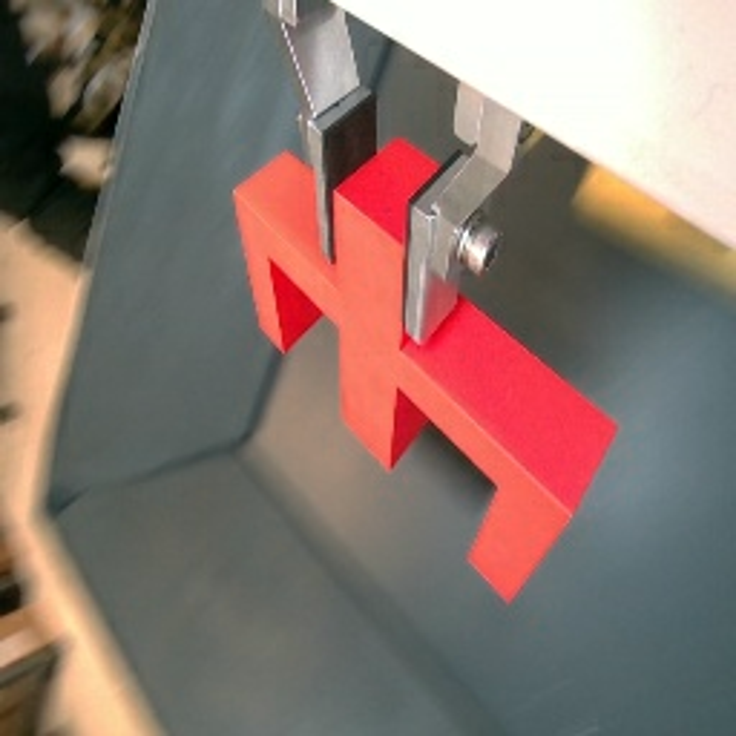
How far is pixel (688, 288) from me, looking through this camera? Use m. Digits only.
0.335
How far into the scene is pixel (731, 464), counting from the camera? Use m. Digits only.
0.324
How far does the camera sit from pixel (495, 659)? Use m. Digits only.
0.411
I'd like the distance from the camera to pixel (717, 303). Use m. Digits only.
0.327
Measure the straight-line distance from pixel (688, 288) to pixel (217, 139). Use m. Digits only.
0.403
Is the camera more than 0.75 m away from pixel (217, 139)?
No
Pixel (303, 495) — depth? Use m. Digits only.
0.518
